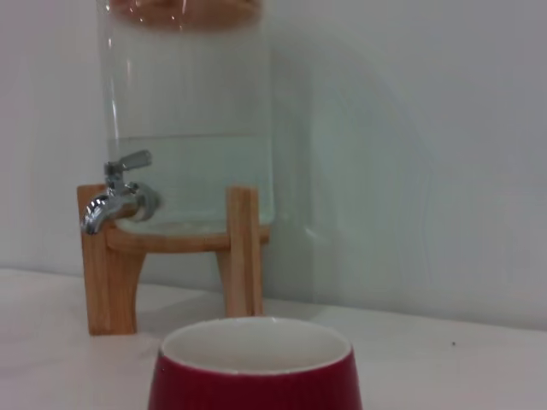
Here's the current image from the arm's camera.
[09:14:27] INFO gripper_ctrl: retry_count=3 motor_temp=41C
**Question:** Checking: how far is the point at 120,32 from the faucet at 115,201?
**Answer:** roughly 137 mm

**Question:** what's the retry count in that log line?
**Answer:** 3 retries

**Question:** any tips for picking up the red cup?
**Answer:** grip it gently around the sides and keep it upright in case there's something in it.

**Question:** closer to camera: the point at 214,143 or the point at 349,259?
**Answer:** the point at 214,143

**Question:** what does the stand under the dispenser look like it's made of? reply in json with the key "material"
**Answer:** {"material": "wood"}

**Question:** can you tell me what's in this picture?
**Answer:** a clear drink dispenser with a metal tap sits on a wooden stand on a white surface, with a red cup with a white inside in front of it and a pale wall behind.

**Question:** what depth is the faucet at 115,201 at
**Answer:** roughly 405 mm

